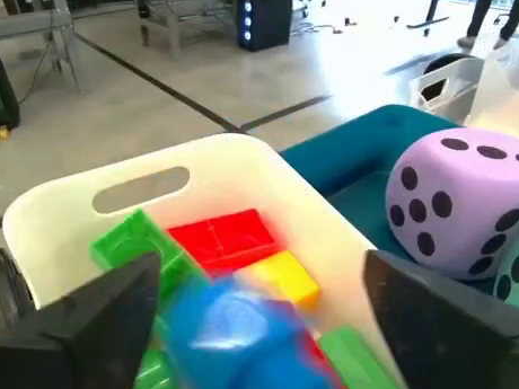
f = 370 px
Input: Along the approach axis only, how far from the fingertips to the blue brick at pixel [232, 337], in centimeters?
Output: The blue brick at pixel [232, 337]: 2.2 cm.
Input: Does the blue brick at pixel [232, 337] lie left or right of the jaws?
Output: I'd say left.
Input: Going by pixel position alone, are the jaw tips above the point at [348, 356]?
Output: Yes.
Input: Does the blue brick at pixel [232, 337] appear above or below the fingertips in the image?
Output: In the image, the blue brick at pixel [232, 337] is below the fingertips.
